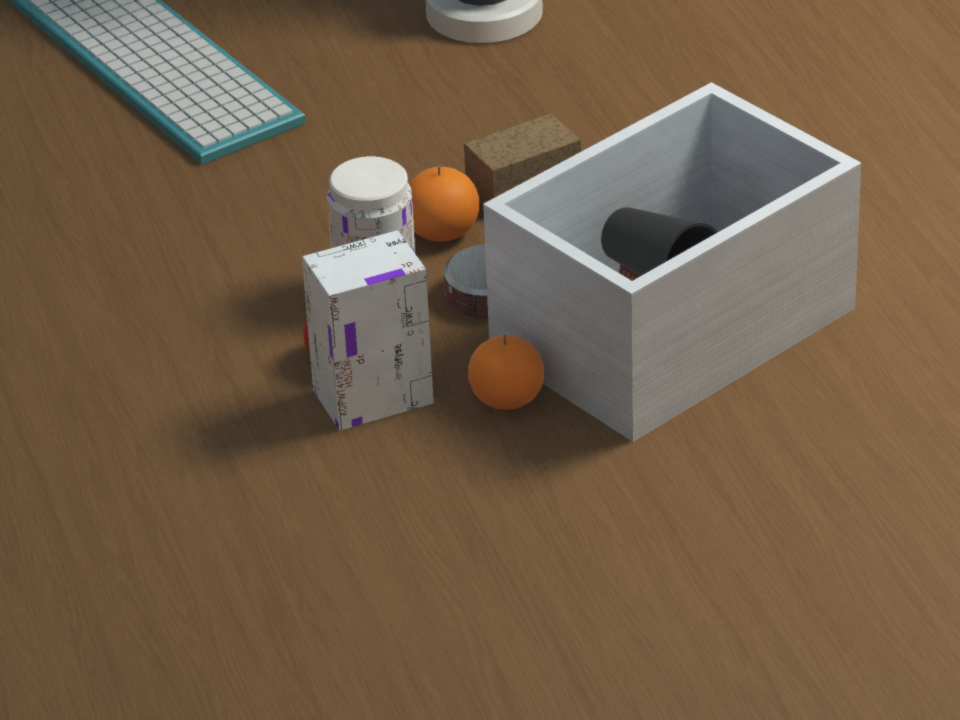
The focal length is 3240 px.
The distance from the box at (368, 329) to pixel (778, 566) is 0.44 m.
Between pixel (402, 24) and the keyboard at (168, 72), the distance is 0.28 m.
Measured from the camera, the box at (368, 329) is 2.98 m away.
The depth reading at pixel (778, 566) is 2.86 m.
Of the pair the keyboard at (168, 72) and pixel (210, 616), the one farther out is the keyboard at (168, 72).
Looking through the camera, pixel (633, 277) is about 3.14 m away.
